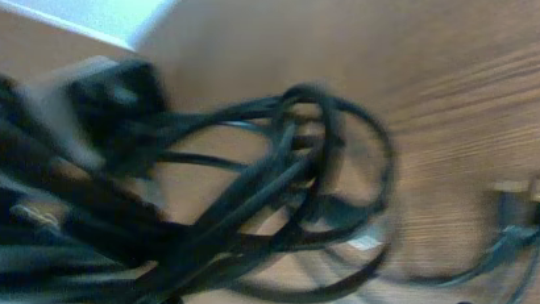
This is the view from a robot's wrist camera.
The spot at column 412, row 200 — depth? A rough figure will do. approx. 30 cm
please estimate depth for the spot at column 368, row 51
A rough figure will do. approx. 37 cm
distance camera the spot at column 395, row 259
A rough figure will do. approx. 31 cm
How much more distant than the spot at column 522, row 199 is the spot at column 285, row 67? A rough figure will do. approx. 24 cm
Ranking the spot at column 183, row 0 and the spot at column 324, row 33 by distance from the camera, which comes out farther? the spot at column 183, row 0
